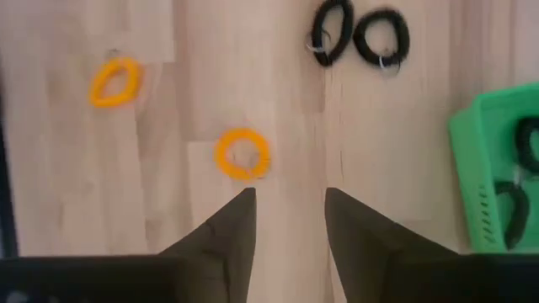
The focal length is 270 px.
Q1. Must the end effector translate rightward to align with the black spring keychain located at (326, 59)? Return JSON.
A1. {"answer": true}

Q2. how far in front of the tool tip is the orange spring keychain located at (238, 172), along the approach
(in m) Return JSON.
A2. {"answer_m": 0.144}

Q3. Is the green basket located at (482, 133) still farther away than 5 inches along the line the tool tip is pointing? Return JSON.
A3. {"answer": false}

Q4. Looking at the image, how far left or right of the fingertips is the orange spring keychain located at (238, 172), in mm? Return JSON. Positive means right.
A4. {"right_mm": -38}

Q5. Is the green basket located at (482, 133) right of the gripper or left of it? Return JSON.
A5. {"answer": "right"}

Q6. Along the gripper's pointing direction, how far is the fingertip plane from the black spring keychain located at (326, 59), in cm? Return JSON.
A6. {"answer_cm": 16.3}

